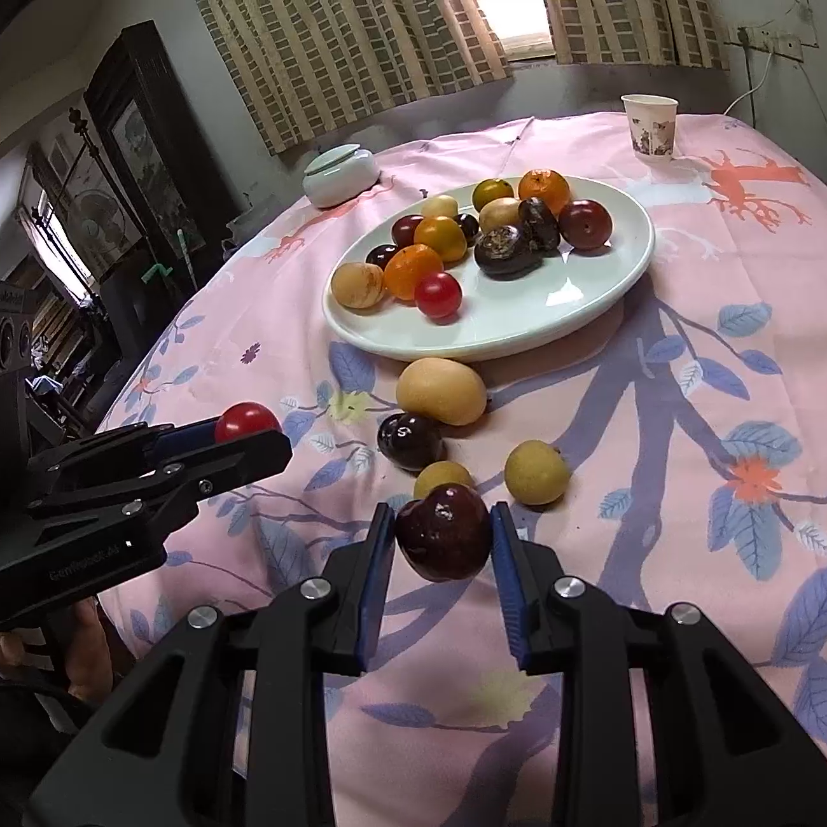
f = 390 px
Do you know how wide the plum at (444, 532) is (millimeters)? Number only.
28
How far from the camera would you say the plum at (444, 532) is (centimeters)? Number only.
10.8
